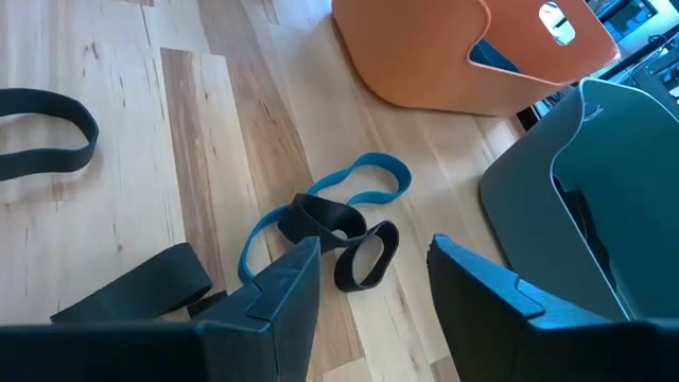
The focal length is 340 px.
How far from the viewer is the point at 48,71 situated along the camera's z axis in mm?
193

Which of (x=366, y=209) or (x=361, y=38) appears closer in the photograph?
(x=366, y=209)

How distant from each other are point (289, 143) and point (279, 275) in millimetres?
184

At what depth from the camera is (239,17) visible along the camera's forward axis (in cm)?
28.6

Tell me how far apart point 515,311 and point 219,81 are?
24.3 cm

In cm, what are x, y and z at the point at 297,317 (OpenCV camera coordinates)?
(-1.0, 2.7, 7.3)

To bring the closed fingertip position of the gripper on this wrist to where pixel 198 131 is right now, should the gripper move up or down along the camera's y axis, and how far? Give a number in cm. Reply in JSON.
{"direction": "up", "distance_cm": 5.7}

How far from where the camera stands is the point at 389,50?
0.944 ft

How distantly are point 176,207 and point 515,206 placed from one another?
251 mm

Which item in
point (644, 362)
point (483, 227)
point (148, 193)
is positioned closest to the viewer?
point (644, 362)

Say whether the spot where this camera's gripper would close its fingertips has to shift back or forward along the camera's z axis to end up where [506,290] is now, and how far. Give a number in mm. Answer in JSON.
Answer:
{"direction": "back", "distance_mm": 40}

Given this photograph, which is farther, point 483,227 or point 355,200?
point 483,227

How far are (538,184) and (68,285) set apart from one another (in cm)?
29.5

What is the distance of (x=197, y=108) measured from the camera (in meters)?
0.227

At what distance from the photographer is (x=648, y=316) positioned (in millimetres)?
341

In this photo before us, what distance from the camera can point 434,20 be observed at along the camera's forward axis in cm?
25.3

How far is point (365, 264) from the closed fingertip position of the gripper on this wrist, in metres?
0.125

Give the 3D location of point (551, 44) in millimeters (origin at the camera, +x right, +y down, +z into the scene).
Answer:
(237, -170, 394)

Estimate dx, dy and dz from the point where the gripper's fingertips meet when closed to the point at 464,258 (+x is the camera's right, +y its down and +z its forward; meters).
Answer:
(0.019, -0.002, -0.023)

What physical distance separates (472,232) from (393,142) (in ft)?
0.343

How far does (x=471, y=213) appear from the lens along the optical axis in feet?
1.017

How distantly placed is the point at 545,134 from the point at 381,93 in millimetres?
139

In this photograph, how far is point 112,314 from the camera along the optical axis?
0.463 ft

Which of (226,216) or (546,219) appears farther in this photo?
(546,219)

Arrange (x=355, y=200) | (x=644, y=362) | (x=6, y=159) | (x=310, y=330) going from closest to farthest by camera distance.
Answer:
(x=644, y=362), (x=310, y=330), (x=6, y=159), (x=355, y=200)

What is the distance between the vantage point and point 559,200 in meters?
0.246

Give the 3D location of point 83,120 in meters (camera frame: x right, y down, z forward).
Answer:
(-0.141, -0.038, 0.183)
